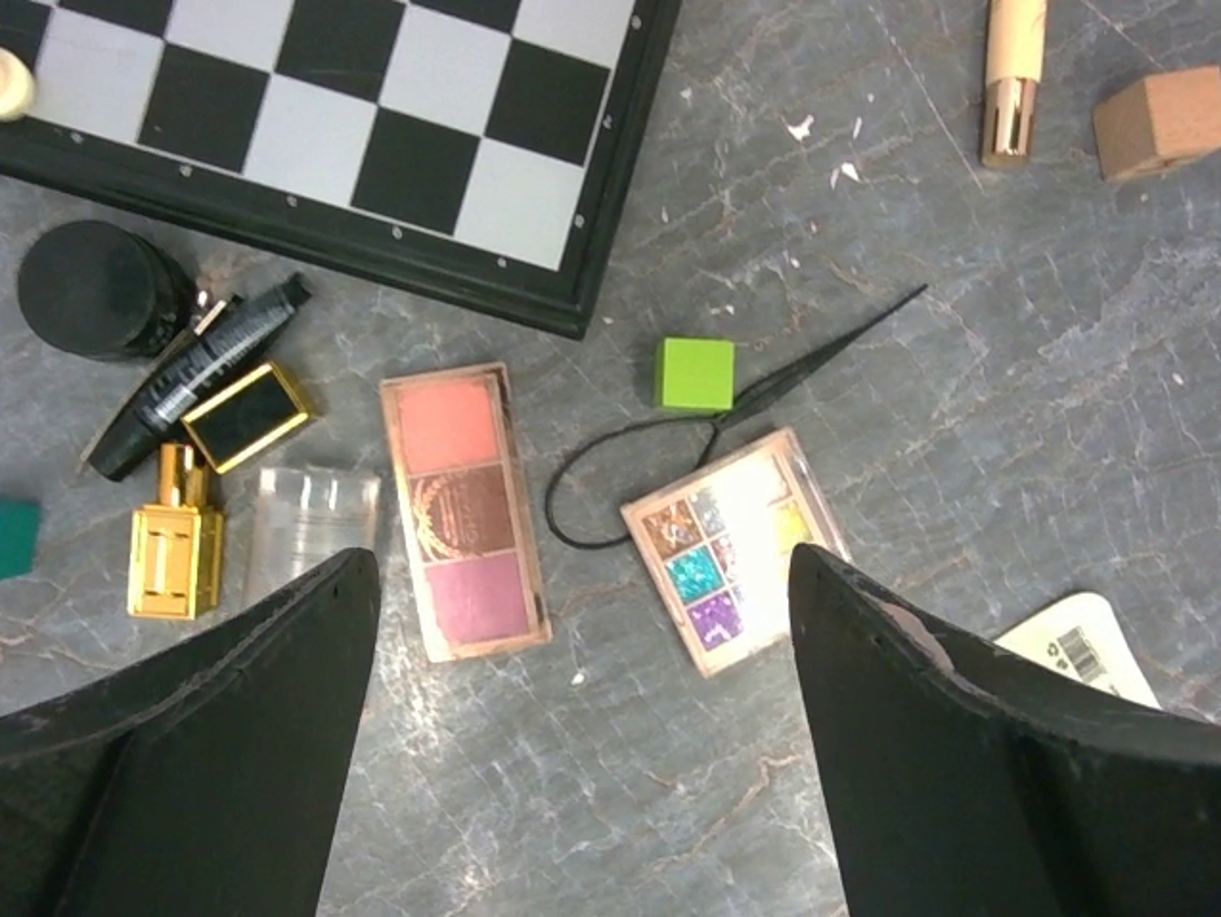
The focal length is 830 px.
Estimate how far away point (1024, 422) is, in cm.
32.7
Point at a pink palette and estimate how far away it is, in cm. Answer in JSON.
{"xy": [462, 492], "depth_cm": 30.5}
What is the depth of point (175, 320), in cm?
29.0
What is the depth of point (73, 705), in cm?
8.1
